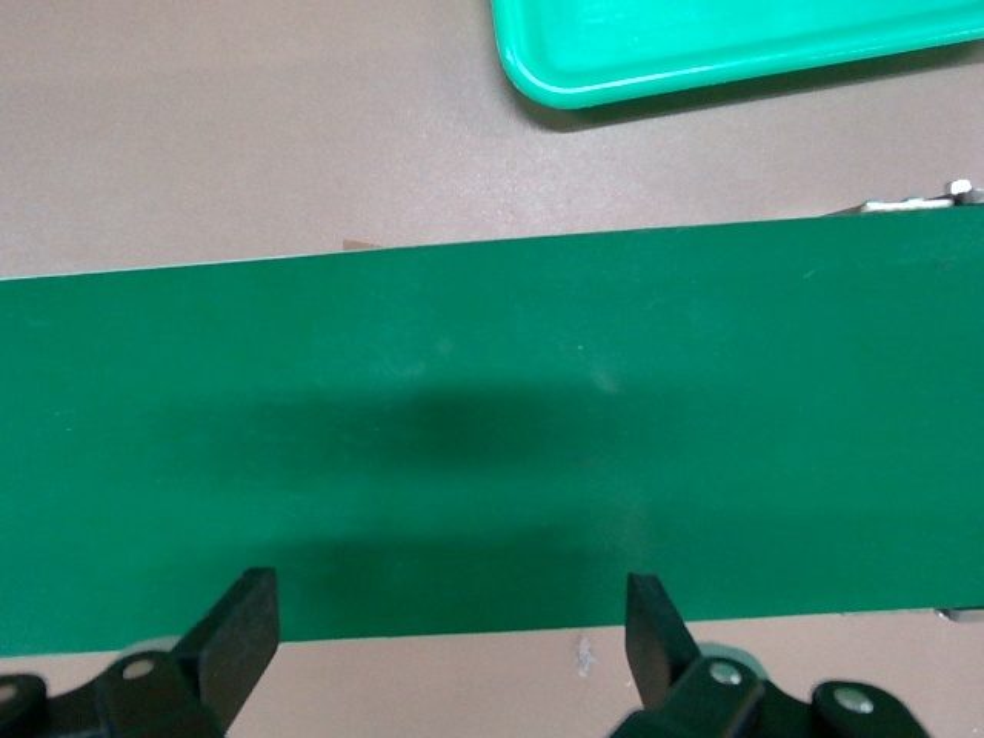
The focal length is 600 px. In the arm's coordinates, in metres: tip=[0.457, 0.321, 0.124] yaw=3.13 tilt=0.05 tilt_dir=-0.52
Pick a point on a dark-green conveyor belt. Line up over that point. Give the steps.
Dark-green conveyor belt: at (492, 446)
Where the gripper would land: (471, 517)
Error right in the image ≈ 0.008 m
Error up in the image ≈ 0.027 m
Image right, in the arm's axes = (cos(yaw), sin(yaw)) = (cos(3.13), sin(3.13)) = (-1.000, 0.012)
Image up, in the arm's axes = (-sin(yaw), cos(yaw)) = (-0.012, -1.000)
Move = error right × image right + error up × image up = 0.008 × (-1.000, 0.012) + 0.027 × (-0.012, -1.000) = (-0.008, -0.027) m
New position = tip + move = (0.457, 0.321) + (-0.008, -0.027) = (0.449, 0.294) m
Distance to move = √((-0.008)² + (-0.027)²) = 0.028 m
Lined up before moving (within 0.02 m)? 0.028 ≥ 0.02, so no
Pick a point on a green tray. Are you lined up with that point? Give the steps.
Green tray: at (723, 46)
Where the gripper would land: (471, 517)
Error right in the image ≈ 0.112 m
Error up in the image ≈ 0.193 m
Image right, in the arm's axes = (cos(yaw), sin(yaw)) = (cos(3.13), sin(3.13)) = (-1.000, 0.012)
Image up, in the arm's axes = (-sin(yaw), cos(yaw)) = (-0.012, -1.000)
Move = error right × image right + error up × image up = 0.112 × (-1.000, 0.012) + 0.193 × (-0.012, -1.000) = (-0.114, -0.192) m
New position = tip + move = (0.457, 0.321) + (-0.114, -0.192) = (0.343, 0.129) m
Distance to move = √((-0.114)² + (-0.192)²) = 0.223 m
Lined up (within 0.02 m)? 0.223 ≥ 0.02, so no
